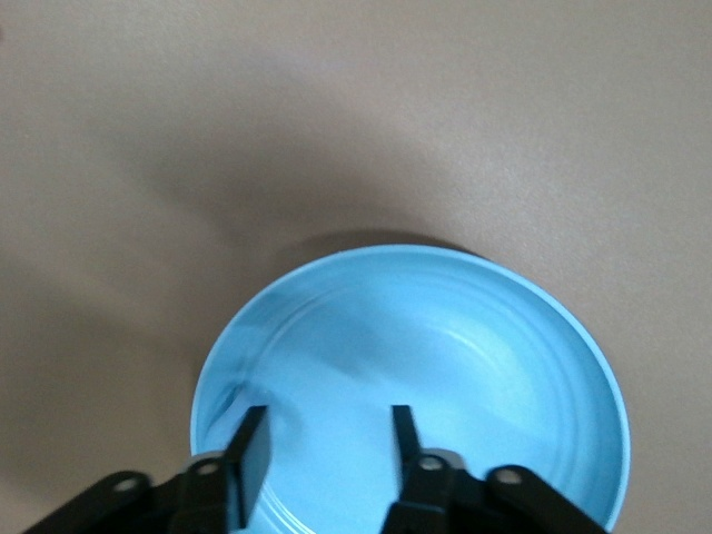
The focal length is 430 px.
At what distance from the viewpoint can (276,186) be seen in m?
0.199

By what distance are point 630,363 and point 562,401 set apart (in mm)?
37

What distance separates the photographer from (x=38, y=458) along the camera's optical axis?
23.8 centimetres

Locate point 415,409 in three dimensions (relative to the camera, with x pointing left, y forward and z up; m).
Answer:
(-0.028, 0.208, -0.068)

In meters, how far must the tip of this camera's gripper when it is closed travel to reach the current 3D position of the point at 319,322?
0.053

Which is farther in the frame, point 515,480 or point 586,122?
point 586,122

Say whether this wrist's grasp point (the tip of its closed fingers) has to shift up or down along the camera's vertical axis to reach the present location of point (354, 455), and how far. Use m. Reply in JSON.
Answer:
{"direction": "down", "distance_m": 0.034}

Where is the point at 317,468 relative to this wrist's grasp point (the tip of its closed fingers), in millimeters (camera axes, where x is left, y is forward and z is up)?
(10, 53, -42)

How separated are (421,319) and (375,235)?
0.146ft

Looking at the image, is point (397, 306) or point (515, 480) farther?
point (397, 306)

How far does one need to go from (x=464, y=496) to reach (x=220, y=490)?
6.1 cm

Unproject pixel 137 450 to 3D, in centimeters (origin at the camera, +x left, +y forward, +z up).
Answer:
(12.0, 23.1, -9.8)

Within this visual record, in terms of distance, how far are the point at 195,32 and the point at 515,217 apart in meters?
0.164

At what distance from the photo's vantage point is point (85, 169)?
206mm

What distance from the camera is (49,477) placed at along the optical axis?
0.786 ft

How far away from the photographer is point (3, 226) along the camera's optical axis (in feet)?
0.705

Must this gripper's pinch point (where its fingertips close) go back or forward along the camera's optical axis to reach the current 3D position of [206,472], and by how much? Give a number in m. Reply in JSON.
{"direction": "back", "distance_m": 0.051}

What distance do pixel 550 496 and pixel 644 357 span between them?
133 mm

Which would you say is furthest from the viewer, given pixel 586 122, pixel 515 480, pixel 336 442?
pixel 336 442

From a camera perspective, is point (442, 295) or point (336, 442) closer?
point (442, 295)

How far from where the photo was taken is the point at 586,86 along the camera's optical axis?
0.179 metres

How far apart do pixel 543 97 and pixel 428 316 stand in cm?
10.7

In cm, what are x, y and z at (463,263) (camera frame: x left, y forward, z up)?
(-4.4, 18.0, 0.2)

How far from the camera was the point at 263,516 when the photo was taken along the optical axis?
21.7 cm

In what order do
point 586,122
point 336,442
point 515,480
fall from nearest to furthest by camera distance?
point 515,480, point 586,122, point 336,442

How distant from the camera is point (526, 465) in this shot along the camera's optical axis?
207mm

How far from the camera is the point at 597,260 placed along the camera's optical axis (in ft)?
0.629
